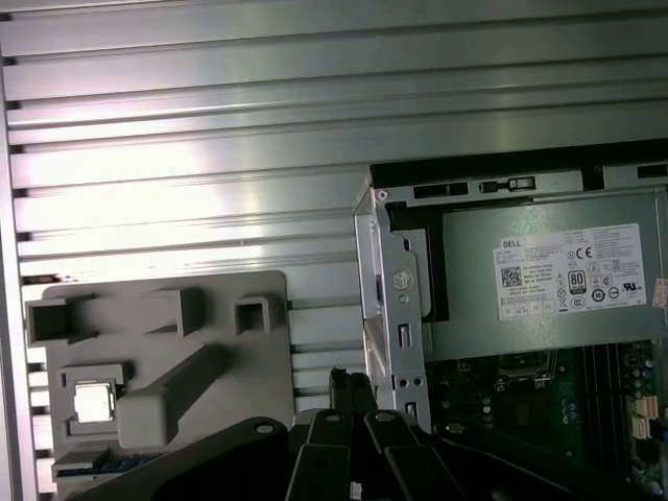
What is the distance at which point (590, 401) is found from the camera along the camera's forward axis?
0.352m

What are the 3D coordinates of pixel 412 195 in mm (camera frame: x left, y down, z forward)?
(-40, -31, 203)

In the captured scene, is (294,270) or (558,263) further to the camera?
(294,270)

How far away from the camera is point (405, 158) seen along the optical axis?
368 mm

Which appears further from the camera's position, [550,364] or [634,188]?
[550,364]

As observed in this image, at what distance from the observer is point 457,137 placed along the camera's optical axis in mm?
367

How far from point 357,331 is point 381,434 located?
0.864 ft

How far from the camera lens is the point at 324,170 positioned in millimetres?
369

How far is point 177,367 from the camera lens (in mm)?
292

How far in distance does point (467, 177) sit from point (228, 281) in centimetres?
23.6

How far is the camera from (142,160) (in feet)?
1.218

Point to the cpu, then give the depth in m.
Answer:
(93,401), 0.354 m

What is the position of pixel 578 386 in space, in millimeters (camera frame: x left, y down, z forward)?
(-214, 111, 356)

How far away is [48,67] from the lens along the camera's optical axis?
0.372 m

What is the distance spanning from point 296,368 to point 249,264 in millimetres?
103

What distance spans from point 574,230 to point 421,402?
118 millimetres

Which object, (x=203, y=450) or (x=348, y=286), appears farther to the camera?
(x=348, y=286)

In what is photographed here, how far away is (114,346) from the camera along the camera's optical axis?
1.202ft
